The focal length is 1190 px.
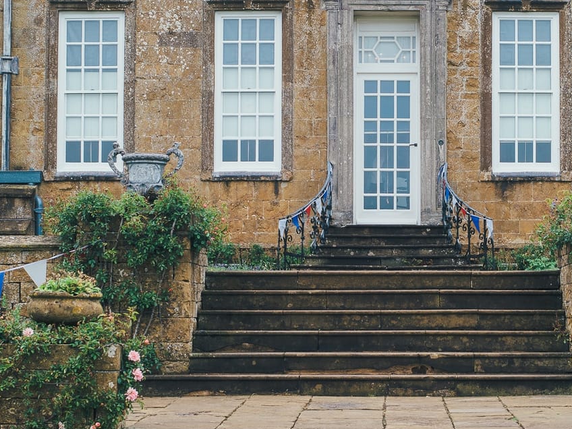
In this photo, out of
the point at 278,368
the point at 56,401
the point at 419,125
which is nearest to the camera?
the point at 56,401

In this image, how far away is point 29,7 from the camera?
16606 mm

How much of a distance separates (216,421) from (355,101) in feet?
25.5

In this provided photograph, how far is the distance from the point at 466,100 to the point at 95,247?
6.23m

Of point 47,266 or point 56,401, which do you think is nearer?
point 56,401

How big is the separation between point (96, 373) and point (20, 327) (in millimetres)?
634

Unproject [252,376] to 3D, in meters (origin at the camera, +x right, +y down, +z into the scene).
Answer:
(-0.30, 1.49, 11.20)

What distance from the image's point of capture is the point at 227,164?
16301mm

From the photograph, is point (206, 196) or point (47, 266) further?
point (206, 196)

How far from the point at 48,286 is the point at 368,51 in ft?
28.6

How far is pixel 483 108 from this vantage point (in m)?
16.0

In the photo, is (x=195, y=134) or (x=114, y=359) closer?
(x=114, y=359)

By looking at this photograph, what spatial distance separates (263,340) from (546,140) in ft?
20.0

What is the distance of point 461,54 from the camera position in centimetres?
1602

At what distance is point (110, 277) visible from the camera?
11895mm

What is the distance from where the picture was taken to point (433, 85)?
52.4 feet

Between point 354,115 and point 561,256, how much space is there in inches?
199

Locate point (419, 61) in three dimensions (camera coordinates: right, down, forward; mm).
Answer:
(1823, -2082, 16131)

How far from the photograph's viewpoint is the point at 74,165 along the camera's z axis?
54.3 ft

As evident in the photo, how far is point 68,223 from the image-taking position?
466 inches

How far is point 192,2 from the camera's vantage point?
16.3m

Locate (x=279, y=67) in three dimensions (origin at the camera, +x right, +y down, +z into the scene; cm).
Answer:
(-8, -200, 1628)

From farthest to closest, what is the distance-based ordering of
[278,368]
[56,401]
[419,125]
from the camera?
[419,125] > [278,368] > [56,401]
